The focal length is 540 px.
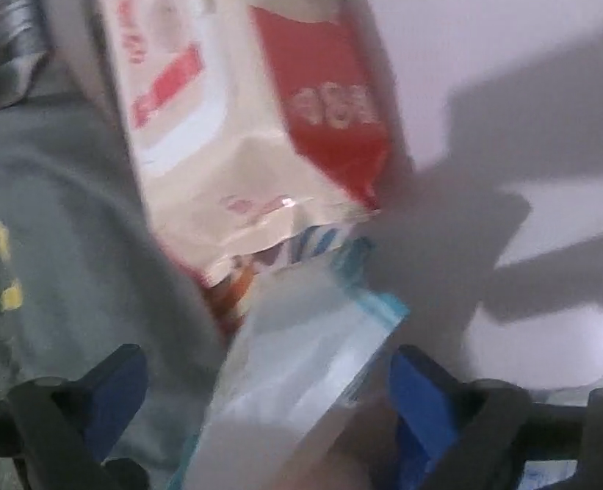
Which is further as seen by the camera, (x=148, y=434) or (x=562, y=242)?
(x=148, y=434)

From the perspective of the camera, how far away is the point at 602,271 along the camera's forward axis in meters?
0.151

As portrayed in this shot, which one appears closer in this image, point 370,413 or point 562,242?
point 562,242

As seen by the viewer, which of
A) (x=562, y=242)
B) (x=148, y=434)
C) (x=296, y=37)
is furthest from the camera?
(x=148, y=434)

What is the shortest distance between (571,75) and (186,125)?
139 mm

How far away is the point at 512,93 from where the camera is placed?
6.45 inches

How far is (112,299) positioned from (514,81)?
8.37 inches

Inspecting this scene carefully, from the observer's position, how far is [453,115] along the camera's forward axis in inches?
7.16

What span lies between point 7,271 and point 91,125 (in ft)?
0.453

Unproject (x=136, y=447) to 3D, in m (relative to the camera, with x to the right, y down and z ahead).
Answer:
(-0.084, 0.105, 0.262)

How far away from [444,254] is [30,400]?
0.150 metres

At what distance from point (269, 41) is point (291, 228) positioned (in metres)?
0.071

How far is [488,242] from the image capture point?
18.0cm

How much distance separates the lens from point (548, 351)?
0.553 ft

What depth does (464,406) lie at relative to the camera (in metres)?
0.093

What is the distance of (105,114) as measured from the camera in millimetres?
277

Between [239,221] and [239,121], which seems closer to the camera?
[239,121]

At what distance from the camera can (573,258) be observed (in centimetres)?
15.8

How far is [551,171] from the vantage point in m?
0.159

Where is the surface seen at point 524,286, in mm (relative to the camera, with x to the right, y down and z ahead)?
(74, 14, 172)

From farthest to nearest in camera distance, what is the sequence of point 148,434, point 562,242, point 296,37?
1. point 148,434
2. point 296,37
3. point 562,242

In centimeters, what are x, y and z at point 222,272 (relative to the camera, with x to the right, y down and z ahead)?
(-3.5, 1.2, 24.6)

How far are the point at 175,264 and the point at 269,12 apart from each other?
5.46 inches
